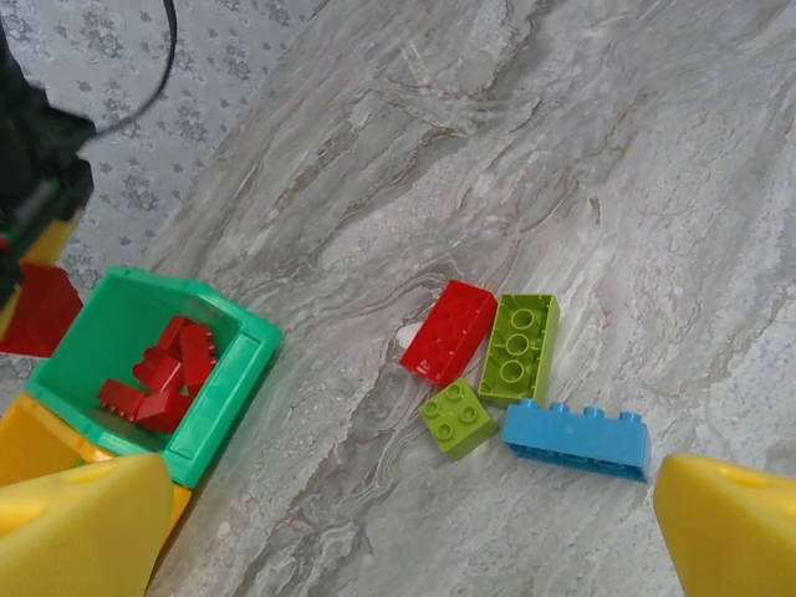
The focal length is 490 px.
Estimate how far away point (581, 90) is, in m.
0.380
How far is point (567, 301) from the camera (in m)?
0.293
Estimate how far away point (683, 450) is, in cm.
22.7
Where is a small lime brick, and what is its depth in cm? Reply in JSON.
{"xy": [459, 416], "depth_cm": 26.2}
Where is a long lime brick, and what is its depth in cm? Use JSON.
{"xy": [520, 347], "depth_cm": 27.9}
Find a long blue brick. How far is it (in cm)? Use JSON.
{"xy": [577, 435], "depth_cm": 22.1}
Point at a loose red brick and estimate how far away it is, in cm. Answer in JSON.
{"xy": [449, 332], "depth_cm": 29.9}
